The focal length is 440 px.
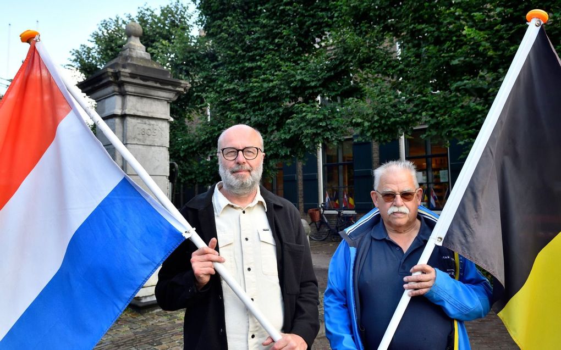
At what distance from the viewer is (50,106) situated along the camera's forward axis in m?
2.36

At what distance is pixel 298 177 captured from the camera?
18.6 meters

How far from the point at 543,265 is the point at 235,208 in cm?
157

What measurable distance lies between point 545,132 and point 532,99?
7.9 inches

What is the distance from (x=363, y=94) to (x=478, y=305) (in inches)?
407

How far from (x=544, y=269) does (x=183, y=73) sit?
1566cm

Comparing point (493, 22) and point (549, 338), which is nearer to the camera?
point (549, 338)

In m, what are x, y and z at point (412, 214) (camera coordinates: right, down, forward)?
(0.71, 0.21, 2.39)

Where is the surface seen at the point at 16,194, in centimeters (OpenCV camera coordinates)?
(-131, 10, 219)

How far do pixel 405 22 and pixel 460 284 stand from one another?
818 cm

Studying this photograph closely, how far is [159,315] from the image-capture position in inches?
239

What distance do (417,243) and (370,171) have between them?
45.8 feet

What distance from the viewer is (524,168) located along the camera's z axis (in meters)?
2.24

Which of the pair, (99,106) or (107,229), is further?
(99,106)

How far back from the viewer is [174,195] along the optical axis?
12250 millimetres

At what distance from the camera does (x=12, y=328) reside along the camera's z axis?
2.07 m

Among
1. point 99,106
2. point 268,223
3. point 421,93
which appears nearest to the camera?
point 268,223

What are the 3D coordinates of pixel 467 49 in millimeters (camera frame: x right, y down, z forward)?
(2979, -2001, 7047)

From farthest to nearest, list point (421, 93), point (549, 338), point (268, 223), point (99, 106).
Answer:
1. point (421, 93)
2. point (99, 106)
3. point (268, 223)
4. point (549, 338)

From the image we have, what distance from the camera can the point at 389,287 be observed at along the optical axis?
90.7 inches

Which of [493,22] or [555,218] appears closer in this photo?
[555,218]

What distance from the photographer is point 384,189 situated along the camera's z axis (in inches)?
94.7

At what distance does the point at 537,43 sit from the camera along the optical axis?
7.59ft
